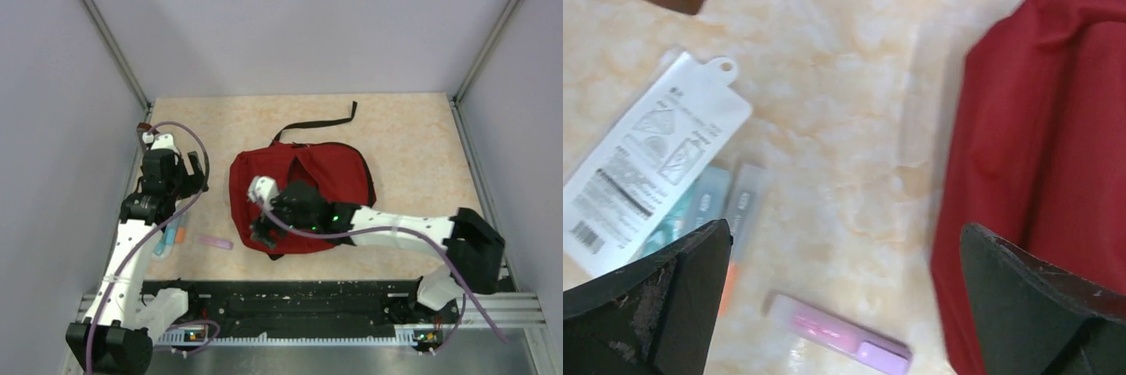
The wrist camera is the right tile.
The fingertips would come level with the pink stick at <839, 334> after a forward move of 3.7 centimetres.
